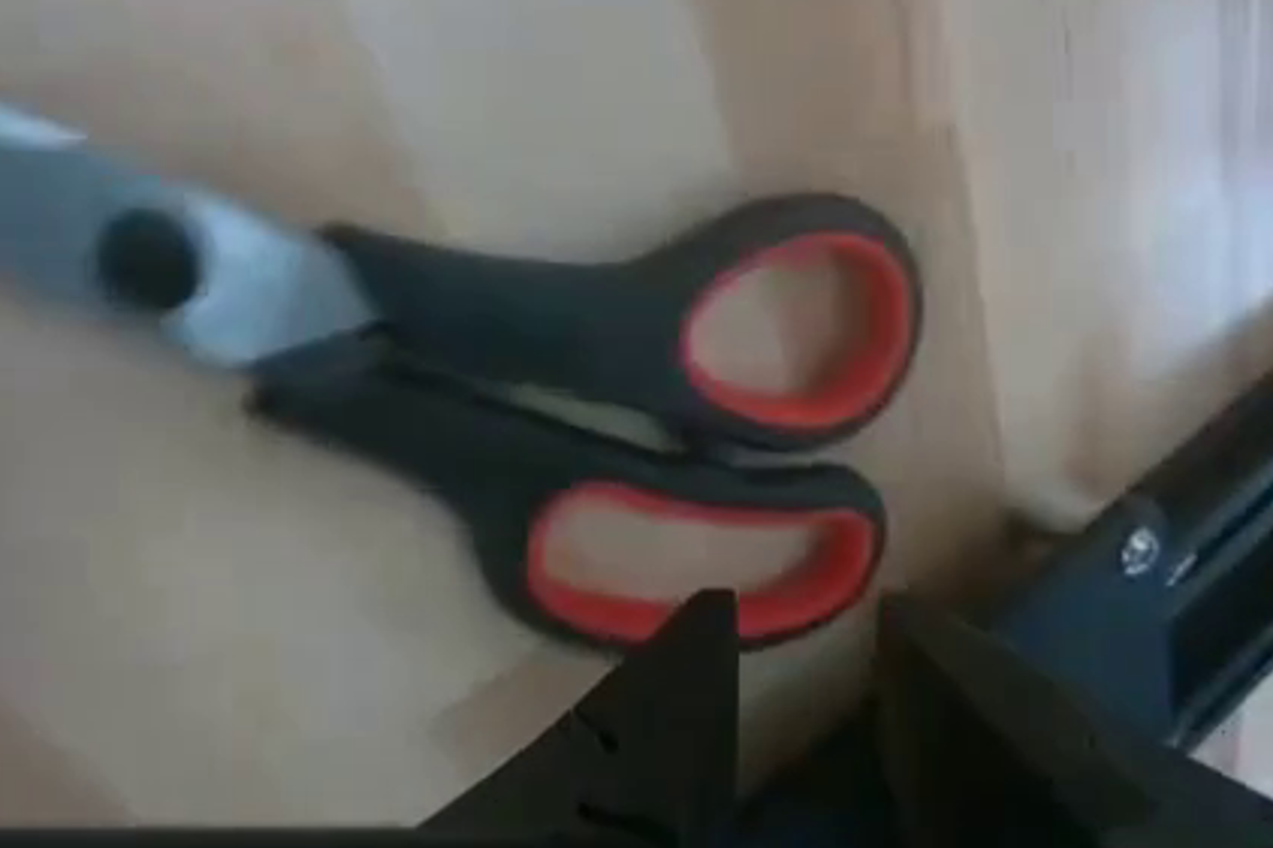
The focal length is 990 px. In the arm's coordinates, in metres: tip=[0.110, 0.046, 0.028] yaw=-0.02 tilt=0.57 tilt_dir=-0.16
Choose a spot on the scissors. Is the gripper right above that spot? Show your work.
Scissors: pixel (390, 333)
Spot straight below the gripper: (619, 471)
Offset right in the image ≈ -0.029 m
Offset up in the image ≈ 0.024 m
Image right, in the arm's axes = (cos(yaw), sin(yaw)) = (cos(-0.02), sin(-0.02)) = (1.000, -0.020)
Image up, in the arm's axes = (-sin(yaw), cos(yaw)) = (0.020, 1.000)
Move = offset right × image right + offset up × image up = -0.029 × (1.000, -0.020) + 0.024 × (0.020, 1.000) = (-0.029, 0.025) m
New position = tip + move = (0.110, 0.046) + (-0.029, 0.025) = (0.081, 0.071) m
Length of the move = √((-0.029)² + 0.025²) = 0.038 m
Lined up (within 0.02 m)? 0.038 ≥ 0.02, so no
